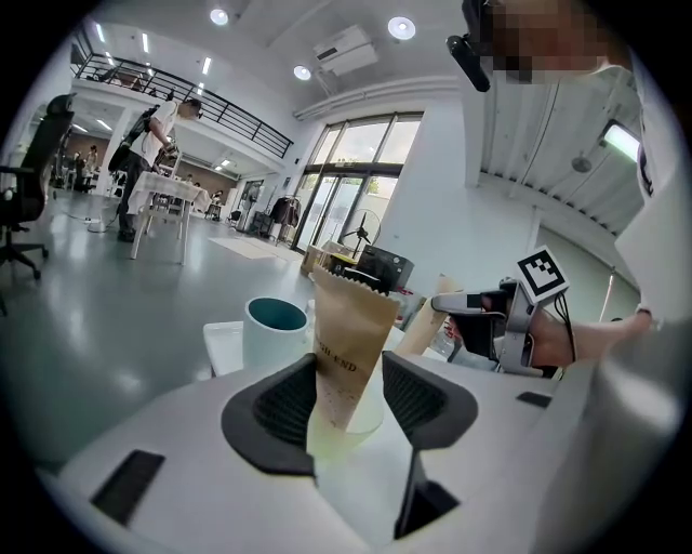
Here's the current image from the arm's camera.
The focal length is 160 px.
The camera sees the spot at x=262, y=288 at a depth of 1.5 m.
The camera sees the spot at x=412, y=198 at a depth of 2.4 m.
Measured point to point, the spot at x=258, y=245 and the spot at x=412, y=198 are 3.2 m apart.
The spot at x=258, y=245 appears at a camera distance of 3.3 m.
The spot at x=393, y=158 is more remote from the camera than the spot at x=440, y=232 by 0.8 m.
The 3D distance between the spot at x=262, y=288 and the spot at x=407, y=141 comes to 3.9 m.
